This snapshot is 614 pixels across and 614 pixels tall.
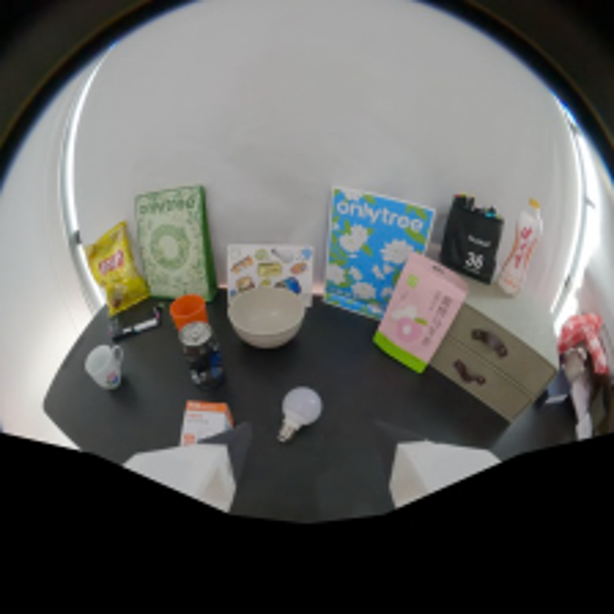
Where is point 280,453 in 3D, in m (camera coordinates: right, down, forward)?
(-0.038, 0.212, 0.303)

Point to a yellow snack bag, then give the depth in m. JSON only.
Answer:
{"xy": [119, 269], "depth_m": 0.490}

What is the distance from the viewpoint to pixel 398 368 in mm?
441

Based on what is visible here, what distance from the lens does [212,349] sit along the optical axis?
1.127ft

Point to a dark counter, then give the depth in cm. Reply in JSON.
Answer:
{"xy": [357, 412], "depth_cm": 36.5}

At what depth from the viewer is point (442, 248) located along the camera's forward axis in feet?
1.519

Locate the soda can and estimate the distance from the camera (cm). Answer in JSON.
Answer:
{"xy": [201, 352], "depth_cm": 33.2}

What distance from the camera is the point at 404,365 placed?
1.467 ft

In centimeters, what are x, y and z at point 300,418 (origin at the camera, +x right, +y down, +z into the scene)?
(-1.0, 15.2, 30.9)

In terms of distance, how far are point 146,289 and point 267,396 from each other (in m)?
0.471

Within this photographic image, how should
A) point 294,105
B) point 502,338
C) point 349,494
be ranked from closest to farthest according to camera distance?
point 349,494 < point 502,338 < point 294,105

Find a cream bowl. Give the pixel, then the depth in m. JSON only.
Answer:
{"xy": [267, 316], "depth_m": 0.529}

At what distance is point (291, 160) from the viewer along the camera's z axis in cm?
41.2

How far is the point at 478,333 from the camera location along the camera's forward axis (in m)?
0.343

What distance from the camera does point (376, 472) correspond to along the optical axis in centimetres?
27.8

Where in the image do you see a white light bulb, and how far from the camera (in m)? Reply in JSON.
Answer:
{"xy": [297, 409], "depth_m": 0.312}

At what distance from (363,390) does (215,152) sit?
55.7 centimetres

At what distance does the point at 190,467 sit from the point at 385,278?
0.489m

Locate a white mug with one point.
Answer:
(105, 365)

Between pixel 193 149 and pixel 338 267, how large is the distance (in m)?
0.429

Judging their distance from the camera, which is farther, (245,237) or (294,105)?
(245,237)

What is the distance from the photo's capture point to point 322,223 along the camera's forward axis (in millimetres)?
504

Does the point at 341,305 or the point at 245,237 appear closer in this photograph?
the point at 245,237
